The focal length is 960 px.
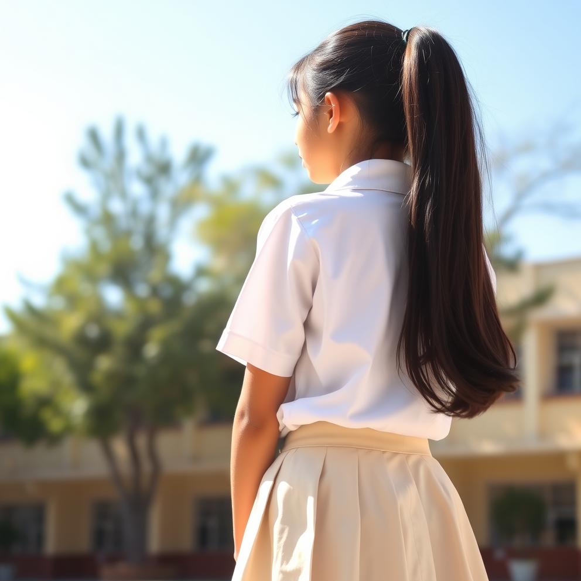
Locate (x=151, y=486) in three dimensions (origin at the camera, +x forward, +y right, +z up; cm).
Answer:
(2229, -323, -456)

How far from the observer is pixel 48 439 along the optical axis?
2375cm

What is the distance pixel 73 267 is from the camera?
68.1 ft

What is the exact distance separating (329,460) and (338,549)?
130 mm

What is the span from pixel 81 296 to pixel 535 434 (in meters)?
10.1

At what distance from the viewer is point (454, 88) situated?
5.23 feet

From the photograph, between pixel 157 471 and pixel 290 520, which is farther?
pixel 157 471

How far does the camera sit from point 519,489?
62.6ft

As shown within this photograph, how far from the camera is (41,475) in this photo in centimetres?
2615

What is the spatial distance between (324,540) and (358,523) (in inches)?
2.1

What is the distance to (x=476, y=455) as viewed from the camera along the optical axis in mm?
19942

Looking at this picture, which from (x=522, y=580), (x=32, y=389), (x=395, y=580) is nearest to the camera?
(x=395, y=580)

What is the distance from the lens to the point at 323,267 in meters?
1.45

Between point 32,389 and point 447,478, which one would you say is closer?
point 447,478

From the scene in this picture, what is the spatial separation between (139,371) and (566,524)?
30.3ft

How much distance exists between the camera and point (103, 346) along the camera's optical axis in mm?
21236

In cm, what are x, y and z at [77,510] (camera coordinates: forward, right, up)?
(2673, -592, -612)

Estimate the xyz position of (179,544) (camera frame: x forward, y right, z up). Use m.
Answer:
(24.09, -2.78, -6.38)

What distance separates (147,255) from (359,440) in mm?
19786

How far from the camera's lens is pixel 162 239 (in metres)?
21.0

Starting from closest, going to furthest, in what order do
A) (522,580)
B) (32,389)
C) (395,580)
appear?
1. (395,580)
2. (522,580)
3. (32,389)

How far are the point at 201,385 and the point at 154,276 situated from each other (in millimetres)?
2546

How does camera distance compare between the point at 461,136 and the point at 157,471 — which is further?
the point at 157,471
